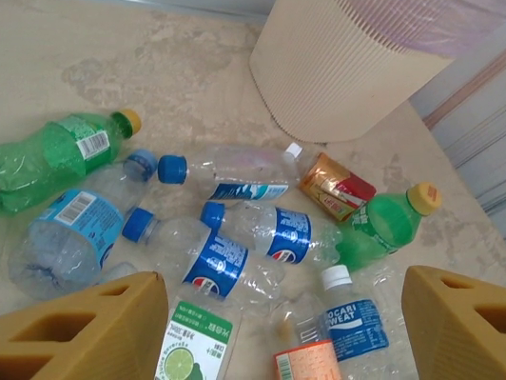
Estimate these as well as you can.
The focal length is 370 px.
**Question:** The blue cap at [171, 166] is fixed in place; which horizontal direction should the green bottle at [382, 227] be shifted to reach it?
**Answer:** Left.

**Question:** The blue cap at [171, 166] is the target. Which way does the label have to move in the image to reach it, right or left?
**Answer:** Left.

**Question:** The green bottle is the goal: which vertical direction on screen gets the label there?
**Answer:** Up.

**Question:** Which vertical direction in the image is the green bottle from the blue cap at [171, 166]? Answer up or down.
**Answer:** Down.

